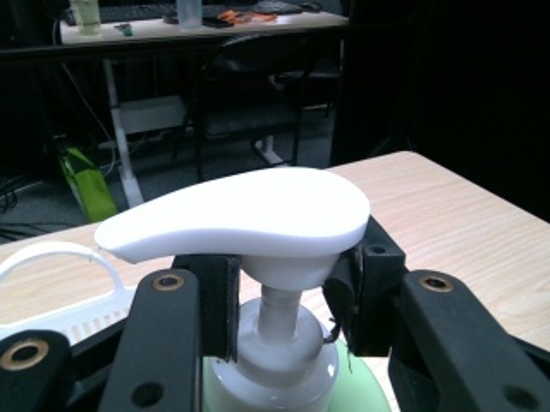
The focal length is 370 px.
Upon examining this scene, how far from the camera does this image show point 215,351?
88 millimetres

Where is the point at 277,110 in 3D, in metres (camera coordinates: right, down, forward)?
(0.007, -0.375, 1.473)

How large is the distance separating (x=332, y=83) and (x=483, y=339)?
253.1 cm

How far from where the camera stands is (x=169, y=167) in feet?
6.10

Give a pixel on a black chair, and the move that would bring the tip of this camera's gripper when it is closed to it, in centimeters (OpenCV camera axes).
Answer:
[253, 95], offset (-9.2, -46.1, 141.1)

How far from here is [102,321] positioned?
281 millimetres

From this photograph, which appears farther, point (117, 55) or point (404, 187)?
point (117, 55)

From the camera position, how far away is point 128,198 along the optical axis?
64.19 inches

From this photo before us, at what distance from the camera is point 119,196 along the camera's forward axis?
166.5 cm

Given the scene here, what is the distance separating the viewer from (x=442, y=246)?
50.8cm

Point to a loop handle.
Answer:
(45, 258)

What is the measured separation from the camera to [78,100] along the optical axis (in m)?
1.75

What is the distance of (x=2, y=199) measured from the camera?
1587 millimetres

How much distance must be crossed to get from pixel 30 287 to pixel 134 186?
1.32m

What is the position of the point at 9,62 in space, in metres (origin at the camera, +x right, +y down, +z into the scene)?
(-0.642, -0.347, 0.849)

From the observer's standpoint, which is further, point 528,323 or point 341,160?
point 341,160

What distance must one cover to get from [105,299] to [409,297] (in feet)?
0.85

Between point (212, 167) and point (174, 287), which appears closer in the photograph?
point (174, 287)

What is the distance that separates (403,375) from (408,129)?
1604mm
